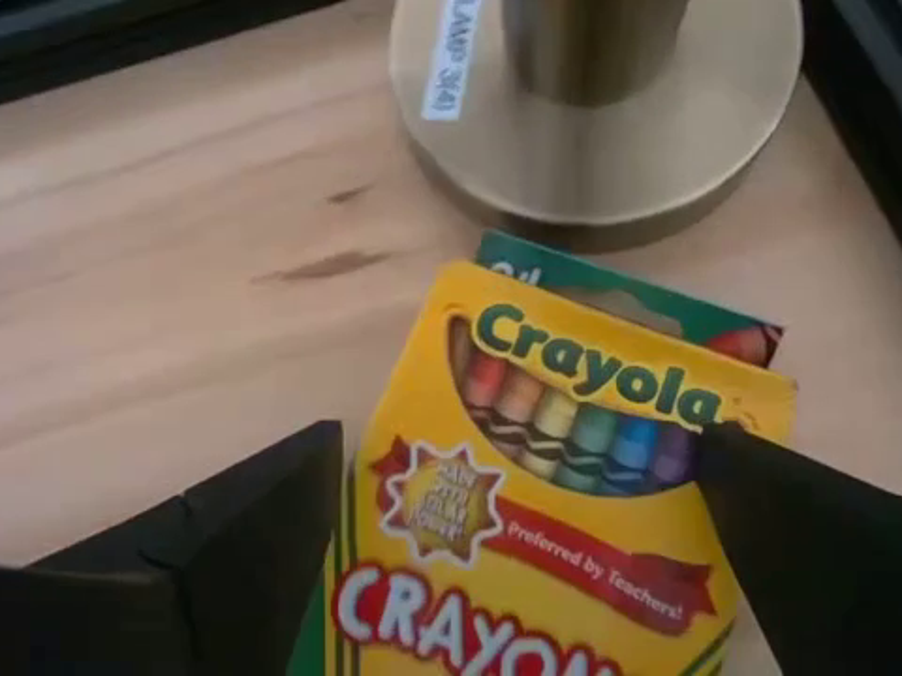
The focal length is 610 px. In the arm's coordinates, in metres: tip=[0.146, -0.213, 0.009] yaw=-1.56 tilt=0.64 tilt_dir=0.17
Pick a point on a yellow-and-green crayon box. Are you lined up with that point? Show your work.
Yellow-and-green crayon box: pixel (525, 562)
Going straight down, the gripper lands at: (534, 447)
Gap right in the image ≈ -0.002 m
Gap up in the image ≈ -0.020 m
Image right, in the arm's axes = (cos(yaw), sin(yaw)) = (cos(-1.56), sin(-1.56)) = (0.011, -1.000)
Image up, in the arm's axes = (-sin(yaw), cos(yaw)) = (1.000, 0.011)
Move = gap right × image right + gap up × image up = -0.002 × (0.011, -1.000) + (-0.020) × (1.000, 0.011) = (-0.020, 0.002) m
Goal = tip + move = (0.146, -0.213) + (-0.020, 0.002) = (0.126, -0.211) m
Distance to move = √((-0.020)² + 0.002²) = 0.02010 m
Lined up (within 0.02 m)? 0.02010 ≥ 0.02, so no
